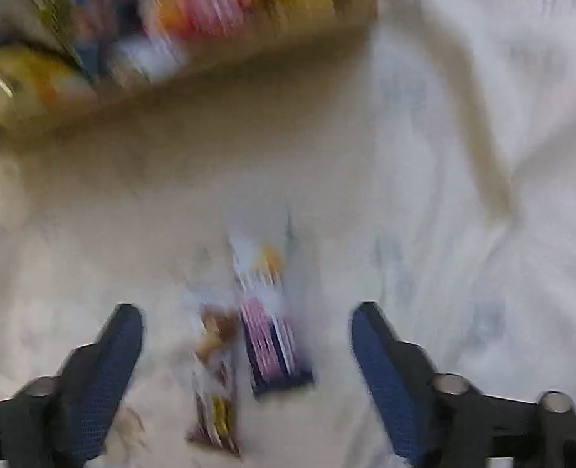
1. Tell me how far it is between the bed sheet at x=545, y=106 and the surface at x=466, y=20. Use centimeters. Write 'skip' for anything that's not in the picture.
6cm
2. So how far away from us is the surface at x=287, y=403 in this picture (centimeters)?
17cm
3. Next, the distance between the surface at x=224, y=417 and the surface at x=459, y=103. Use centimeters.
19cm
